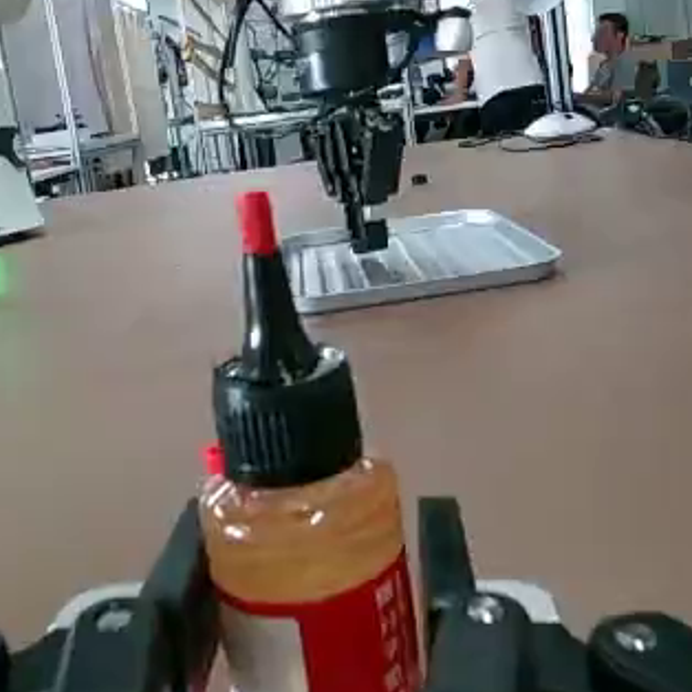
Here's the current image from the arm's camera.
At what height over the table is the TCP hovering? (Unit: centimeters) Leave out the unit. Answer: 6.5
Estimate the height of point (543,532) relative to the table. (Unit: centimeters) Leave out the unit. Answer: 0.0
